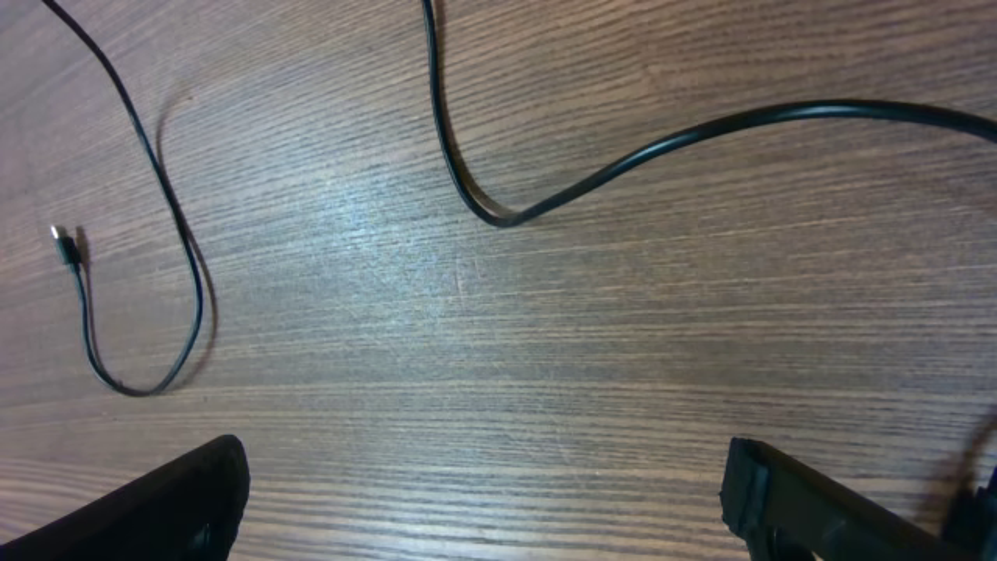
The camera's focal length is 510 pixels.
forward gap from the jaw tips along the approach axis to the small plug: 20.2 centimeters
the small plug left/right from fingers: left by 25.3 centimeters
